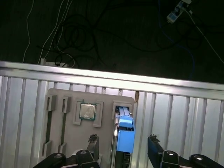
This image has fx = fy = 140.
Does the processor chip at pixel [87, 111] stretch wider than 16 mm? Yes
Which one is farther, camera-wise: the processor chip at pixel [87, 111] or the disk at pixel [125, 134]? The processor chip
Estimate the camera's range to the ribbed metal desk at pixel [182, 116]. 324 mm
What's the 3D distance the ribbed metal desk at pixel [182, 116] to the grey holder tray at pixel [105, 96]? 187 mm
